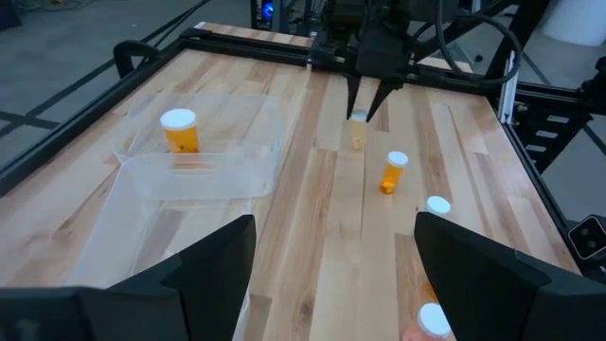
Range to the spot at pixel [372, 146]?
21 inches

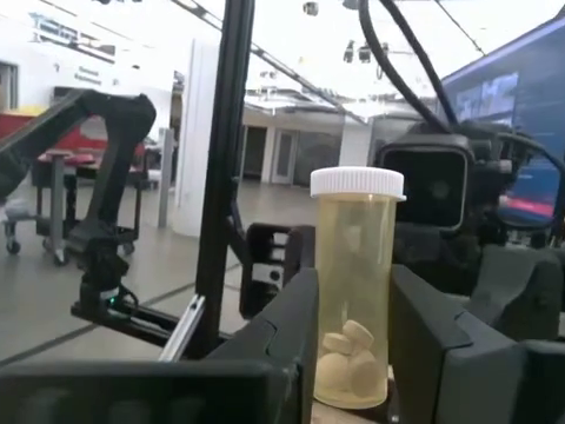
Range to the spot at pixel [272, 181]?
204 inches

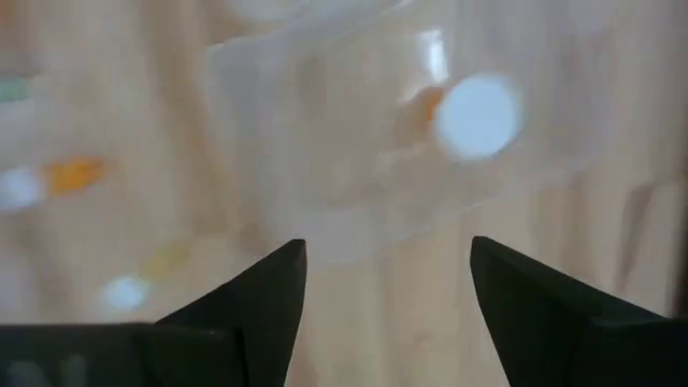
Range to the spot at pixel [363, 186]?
11 inches

